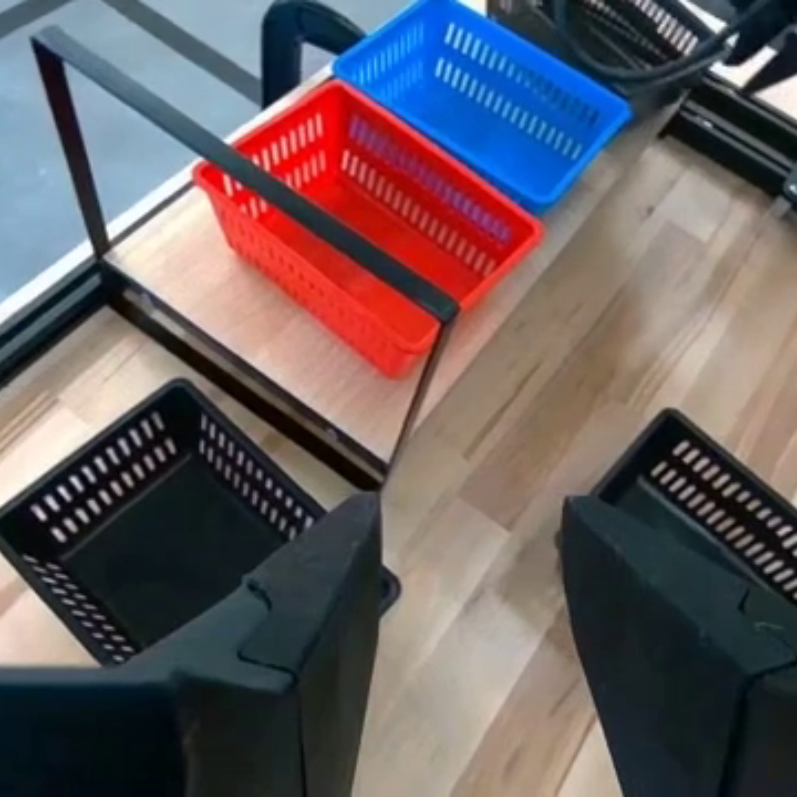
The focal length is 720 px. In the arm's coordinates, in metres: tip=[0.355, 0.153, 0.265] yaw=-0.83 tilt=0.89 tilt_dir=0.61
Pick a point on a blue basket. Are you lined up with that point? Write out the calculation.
Blue basket: at (510, 109)
Going straight down, the gripper lands at: (353, 731)
Offset right in the picture ≈ 0.084 m
Offset up in the picture ≈ 0.381 m
Picture right, in the arm's axes = (cos(yaw), sin(yaw)) = (cos(-0.83), sin(-0.83)) = (0.675, -0.738)
Picture up, in the arm's axes = (-sin(yaw), cos(yaw)) = (0.738, 0.675)
Move = offset right × picture right + offset up × picture up = 0.084 × (0.675, -0.738) + 0.381 × (0.738, 0.675) = (0.338, 0.195) m
Goal = tip + move = (0.355, 0.153) + (0.338, 0.195) = (0.693, 0.348) m
Distance to move = √(0.338² + 0.195²) = 0.390 m
Lined up (within 0.02 m)? 0.390 ≥ 0.02, so no
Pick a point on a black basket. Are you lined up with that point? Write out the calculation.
Black basket: at (136, 534)
Going straight down, the gripper lands at: (353, 731)
Offset right in the picture ≈ -0.120 m
Offset up in the picture ≈ 0.093 m
Picture right, in the arm's axes = (cos(yaw), sin(yaw)) = (cos(-0.83), sin(-0.83)) = (0.675, -0.738)
Picture up, in the arm's axes = (-sin(yaw), cos(yaw)) = (0.738, 0.675)
Move = offset right × picture right + offset up × picture up = -0.120 × (0.675, -0.738) + 0.093 × (0.738, 0.675) = (-0.012, 0.151) m
Goal = tip + move = (0.355, 0.153) + (-0.012, 0.151) = (0.343, 0.304) m
Distance to move = √((-0.012)² + 0.151²) = 0.151 m
Lined up (within 0.02 m)? 0.151 ≥ 0.02, so no
